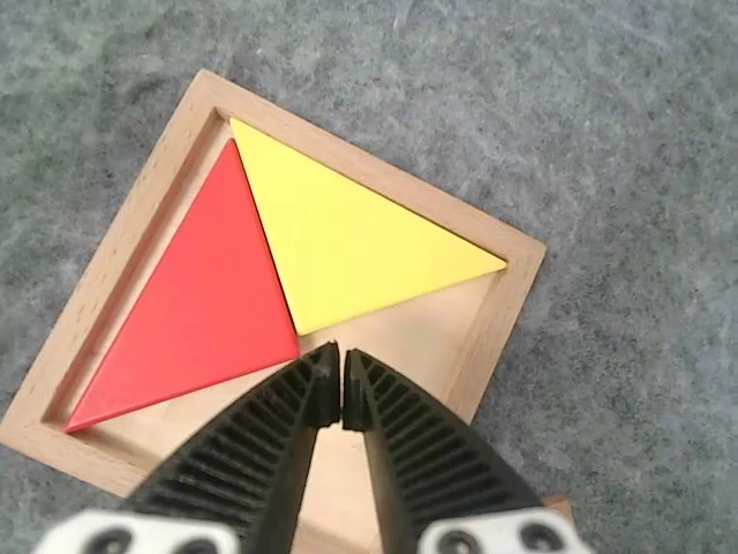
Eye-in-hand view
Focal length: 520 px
what depth is the point at (543, 429) at
I need it in inches. Answer: 6.6
what depth is the point at (257, 254) at
I need it in inches. Answer: 6.0
what depth is the point at (47, 254) at
I need it in inches. Answer: 6.1
what depth is the tray @ (502, 320) at
I need it in inches. Answer: 6.4
what depth is the red triangle @ (196, 305) at
I need it in inches. Answer: 5.9
what depth is the yellow triangle @ (341, 242) at
I need it in inches. Answer: 6.2
What's the straight distance from the point at (153, 350) over to the yellow triangle @ (341, 242) in inches? Answer: 2.4
Tell which is farther away: the point at (153, 350) or the point at (489, 165). Answer: point at (489, 165)
